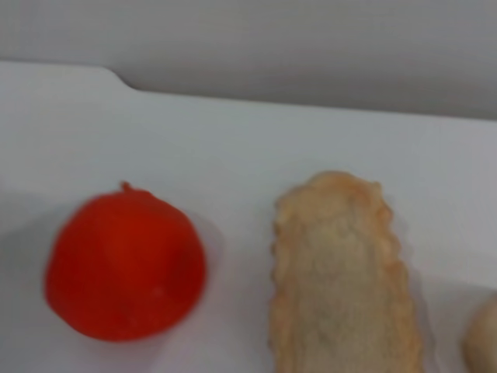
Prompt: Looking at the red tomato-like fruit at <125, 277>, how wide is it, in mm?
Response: Something like 85 millimetres.

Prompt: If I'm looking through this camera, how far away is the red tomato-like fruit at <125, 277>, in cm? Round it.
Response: Around 25 centimetres.

